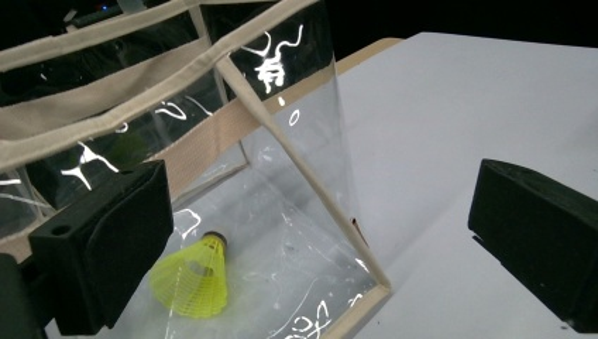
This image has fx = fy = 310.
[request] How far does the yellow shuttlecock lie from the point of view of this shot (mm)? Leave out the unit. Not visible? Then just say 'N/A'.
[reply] 281
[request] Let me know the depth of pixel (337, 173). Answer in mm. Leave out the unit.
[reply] 360
